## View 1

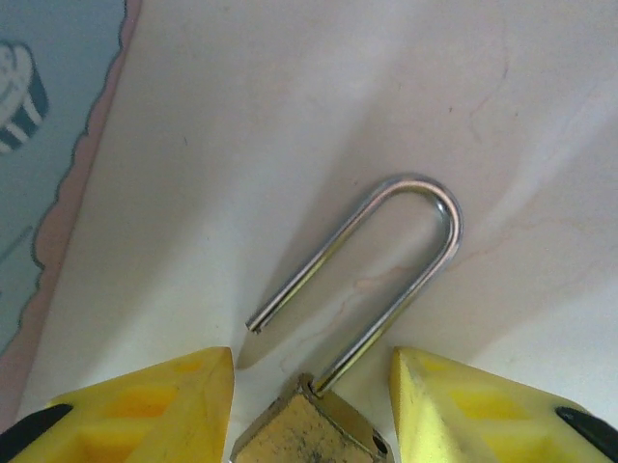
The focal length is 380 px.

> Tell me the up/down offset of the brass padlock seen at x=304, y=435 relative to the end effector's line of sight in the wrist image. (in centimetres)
down 0.7 cm
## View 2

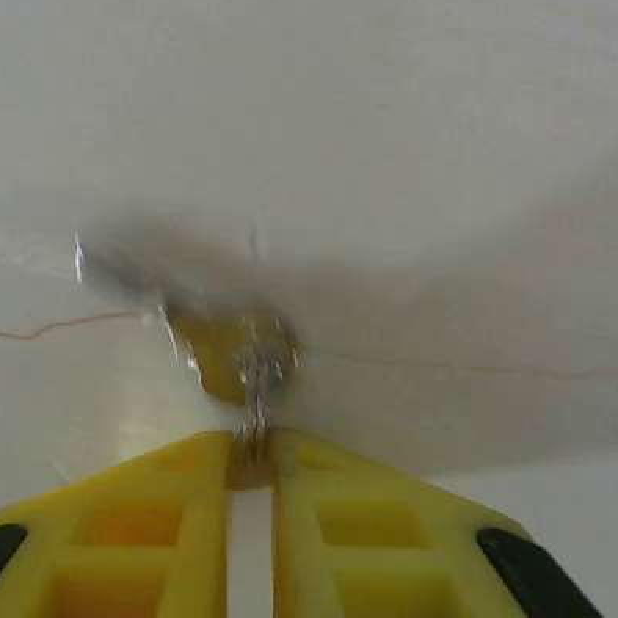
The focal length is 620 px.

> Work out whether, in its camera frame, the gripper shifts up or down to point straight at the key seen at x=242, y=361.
up
